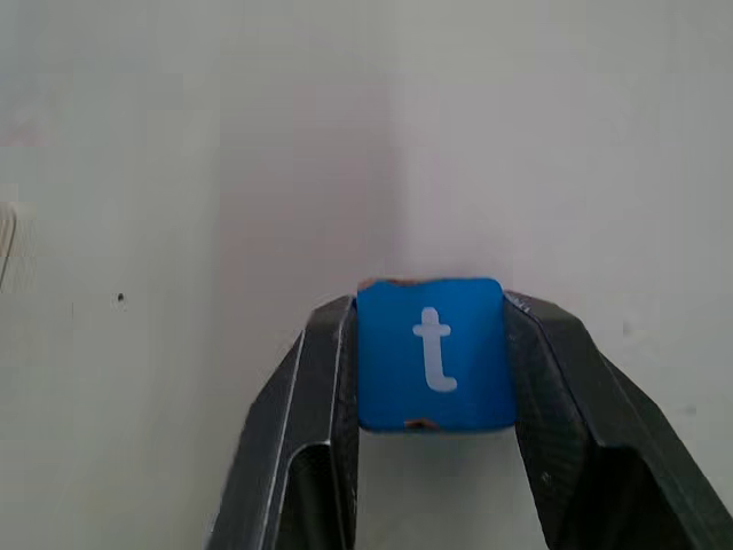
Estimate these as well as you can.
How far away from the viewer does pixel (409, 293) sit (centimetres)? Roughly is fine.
10 cm
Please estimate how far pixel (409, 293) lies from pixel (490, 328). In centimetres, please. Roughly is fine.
2 cm
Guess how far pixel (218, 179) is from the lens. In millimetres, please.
123 mm
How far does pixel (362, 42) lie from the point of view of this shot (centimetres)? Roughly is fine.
13 cm
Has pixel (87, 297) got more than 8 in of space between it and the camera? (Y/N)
N
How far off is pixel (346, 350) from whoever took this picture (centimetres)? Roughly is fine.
8 cm
